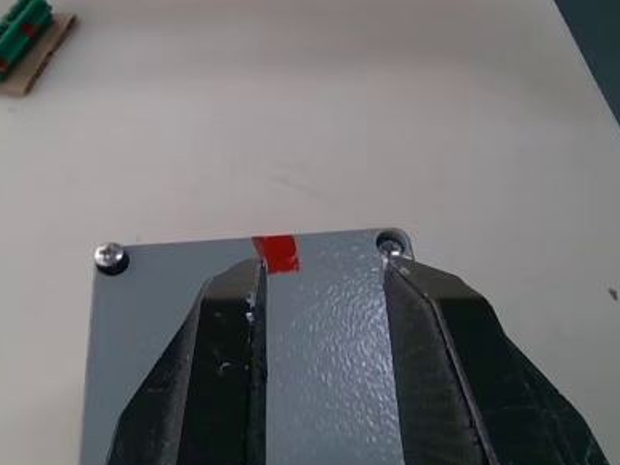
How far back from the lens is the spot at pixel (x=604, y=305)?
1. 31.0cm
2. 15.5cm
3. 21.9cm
3.
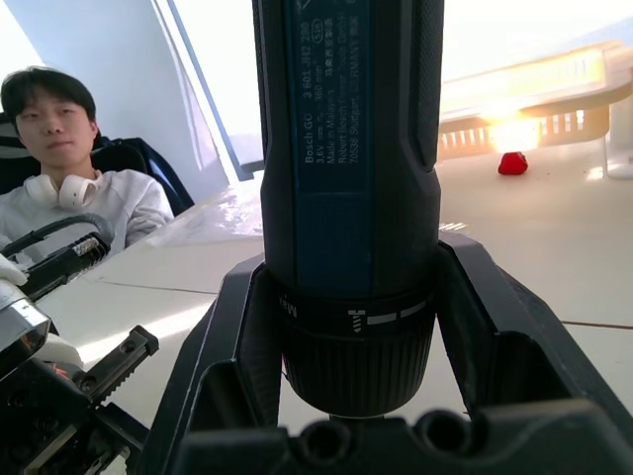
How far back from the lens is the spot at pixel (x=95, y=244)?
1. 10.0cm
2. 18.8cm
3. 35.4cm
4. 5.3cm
2.
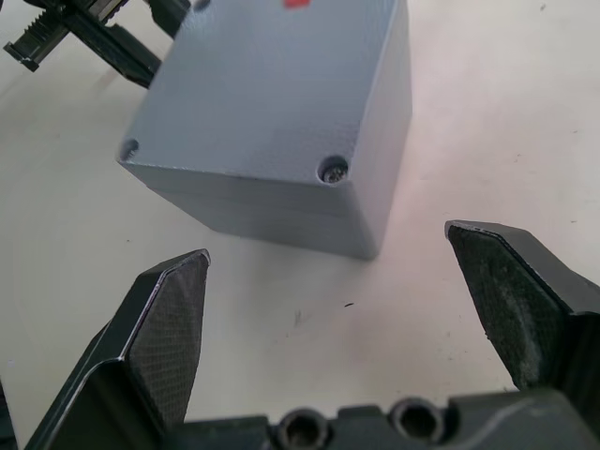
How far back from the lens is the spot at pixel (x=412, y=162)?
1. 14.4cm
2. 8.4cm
1.
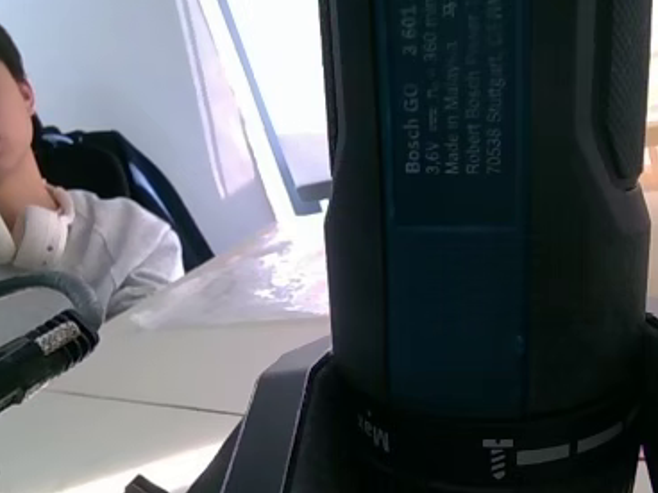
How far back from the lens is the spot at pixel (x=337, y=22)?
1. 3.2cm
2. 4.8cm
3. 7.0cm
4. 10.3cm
3.
